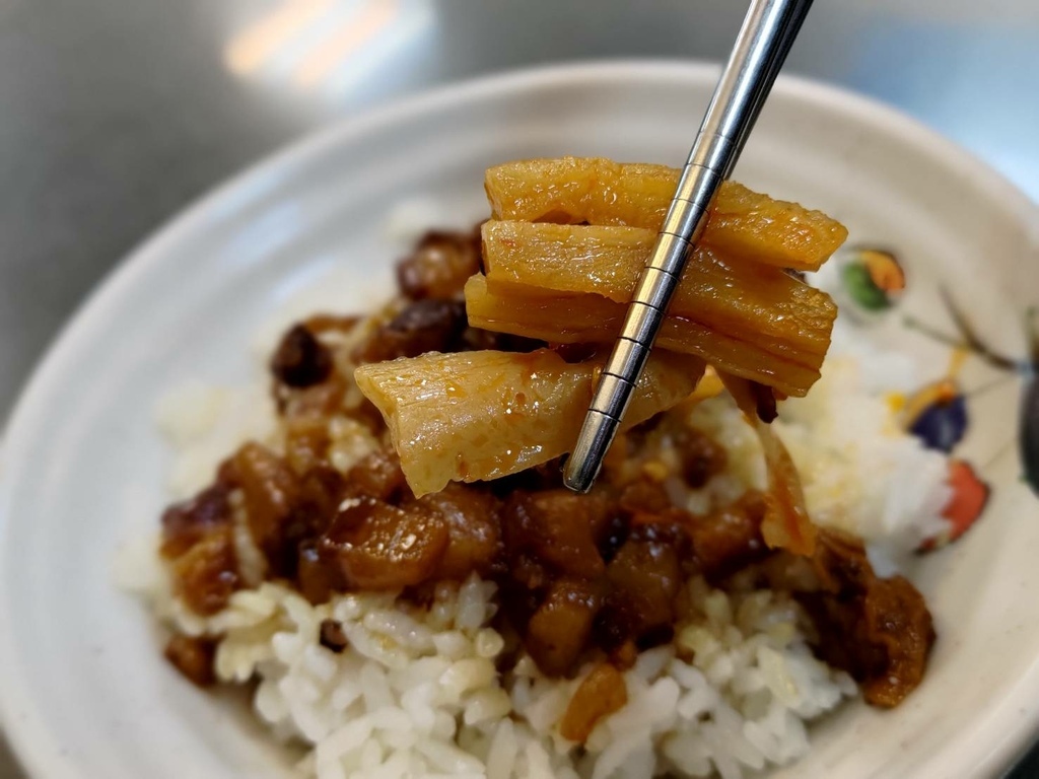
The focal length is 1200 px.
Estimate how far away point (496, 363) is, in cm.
15.8
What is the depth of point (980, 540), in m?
0.20
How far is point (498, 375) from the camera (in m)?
0.16
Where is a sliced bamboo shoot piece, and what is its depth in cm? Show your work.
Position in the image: (649, 204)
Opposite edges: (487, 175), (842, 241)
Span in pixels = sqrt((842 - 487)^2 + (241 - 175)^2) = 361 px
Real span: about 4.8 cm
Distance from the camera = focal length * real span / span in pixels = 1200 * 4.8 / 361 = 16.0 cm
